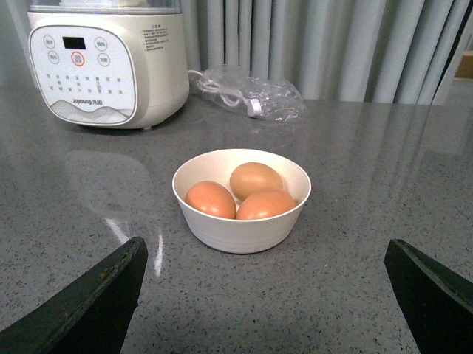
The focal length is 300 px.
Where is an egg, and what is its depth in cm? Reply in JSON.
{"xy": [208, 195], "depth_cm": 24.3}
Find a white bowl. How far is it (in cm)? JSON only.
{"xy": [233, 236], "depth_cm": 21.8}
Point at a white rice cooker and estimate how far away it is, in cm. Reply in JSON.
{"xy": [109, 57], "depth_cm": 37.8}
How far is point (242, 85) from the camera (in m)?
0.577
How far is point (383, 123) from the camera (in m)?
0.524
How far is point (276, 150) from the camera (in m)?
0.417
